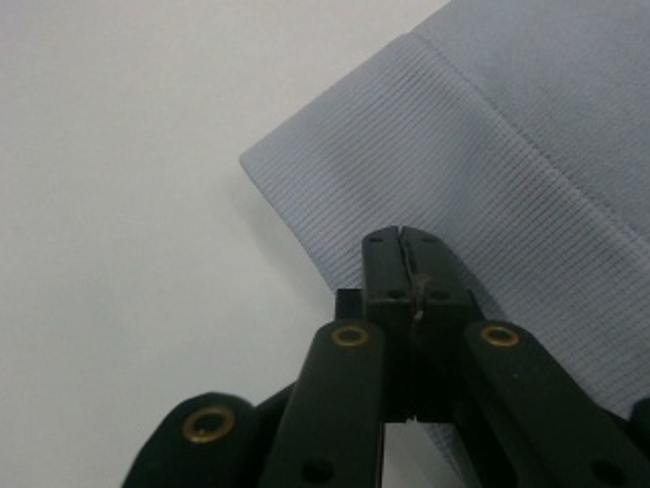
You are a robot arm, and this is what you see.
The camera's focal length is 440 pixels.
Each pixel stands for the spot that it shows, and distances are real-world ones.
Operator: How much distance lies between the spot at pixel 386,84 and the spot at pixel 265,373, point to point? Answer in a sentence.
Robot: It comes to 8.4 centimeters.
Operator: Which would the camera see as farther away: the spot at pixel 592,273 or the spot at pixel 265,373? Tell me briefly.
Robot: the spot at pixel 265,373
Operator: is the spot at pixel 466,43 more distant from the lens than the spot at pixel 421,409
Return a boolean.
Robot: true
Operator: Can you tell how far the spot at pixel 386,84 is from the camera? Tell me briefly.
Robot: Roughly 11.5 centimeters.
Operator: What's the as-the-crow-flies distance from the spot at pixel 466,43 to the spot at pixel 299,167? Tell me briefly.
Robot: Just about 5.4 centimeters.
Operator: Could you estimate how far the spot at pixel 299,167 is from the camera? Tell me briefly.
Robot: 11.5 centimeters.
